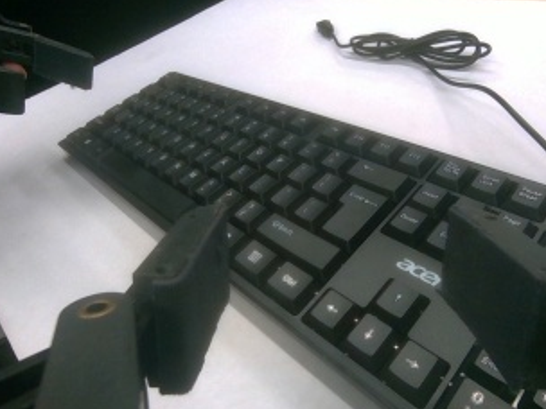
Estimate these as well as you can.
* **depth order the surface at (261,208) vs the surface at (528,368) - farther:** The surface at (261,208).
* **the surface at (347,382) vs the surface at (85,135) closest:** The surface at (347,382).
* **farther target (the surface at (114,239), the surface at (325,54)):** The surface at (325,54).
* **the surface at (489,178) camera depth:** 182 mm.
